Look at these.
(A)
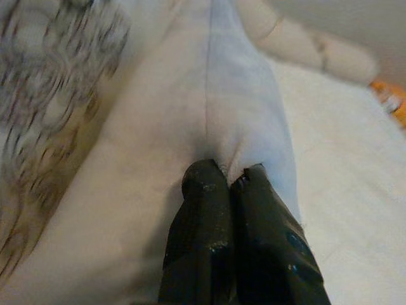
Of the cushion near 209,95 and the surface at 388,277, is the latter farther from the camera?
Yes
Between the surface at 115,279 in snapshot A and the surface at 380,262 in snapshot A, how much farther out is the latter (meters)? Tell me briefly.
Around 0.378 m, I think.
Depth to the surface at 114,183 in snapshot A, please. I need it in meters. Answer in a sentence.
Its depth is about 0.105 m.
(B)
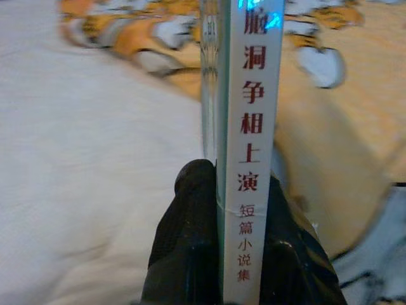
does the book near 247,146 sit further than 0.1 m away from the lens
No
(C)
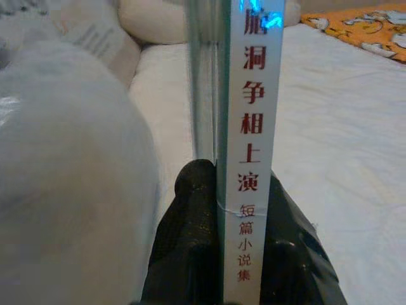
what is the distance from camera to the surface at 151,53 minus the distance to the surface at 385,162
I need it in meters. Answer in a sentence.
It's 0.504 m deeper.
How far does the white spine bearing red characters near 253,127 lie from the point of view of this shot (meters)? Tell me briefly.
Around 0.059 m.
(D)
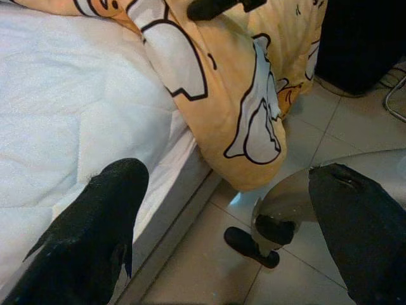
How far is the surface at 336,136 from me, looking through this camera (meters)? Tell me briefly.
1.056 m or so.
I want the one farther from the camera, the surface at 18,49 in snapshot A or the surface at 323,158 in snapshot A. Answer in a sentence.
It would be the surface at 323,158 in snapshot A.
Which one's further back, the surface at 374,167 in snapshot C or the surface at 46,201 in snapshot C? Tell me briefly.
the surface at 374,167 in snapshot C
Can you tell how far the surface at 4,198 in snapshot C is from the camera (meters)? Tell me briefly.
Approximately 0.159 m.
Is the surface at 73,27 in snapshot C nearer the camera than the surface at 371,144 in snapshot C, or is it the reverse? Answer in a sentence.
The surface at 371,144 in snapshot C is in front.
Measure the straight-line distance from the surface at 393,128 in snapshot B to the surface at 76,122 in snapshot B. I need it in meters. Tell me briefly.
Roughly 0.501 m.
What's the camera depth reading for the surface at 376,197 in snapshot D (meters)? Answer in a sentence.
The camera is 0.073 m from the surface at 376,197 in snapshot D.
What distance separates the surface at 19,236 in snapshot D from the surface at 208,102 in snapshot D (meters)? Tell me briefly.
Roughly 0.264 m in a straight line.
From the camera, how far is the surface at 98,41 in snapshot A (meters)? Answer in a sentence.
It's 0.183 m away.
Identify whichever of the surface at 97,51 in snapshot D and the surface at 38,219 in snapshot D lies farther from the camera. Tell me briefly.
Probably the surface at 97,51 in snapshot D.
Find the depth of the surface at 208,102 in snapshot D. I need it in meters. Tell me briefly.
0.363 m or so.
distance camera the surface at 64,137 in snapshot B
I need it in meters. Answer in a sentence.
The camera is 0.407 m from the surface at 64,137 in snapshot B.
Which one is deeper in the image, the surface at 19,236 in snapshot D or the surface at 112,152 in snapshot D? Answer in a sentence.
The surface at 112,152 in snapshot D is more distant.
